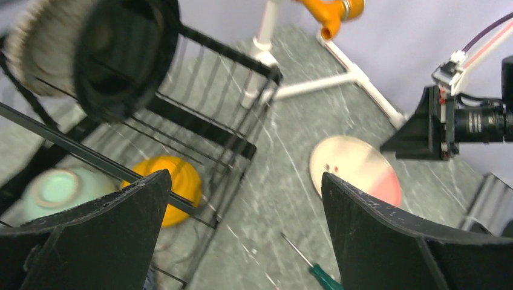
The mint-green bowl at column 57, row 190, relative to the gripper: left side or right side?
left

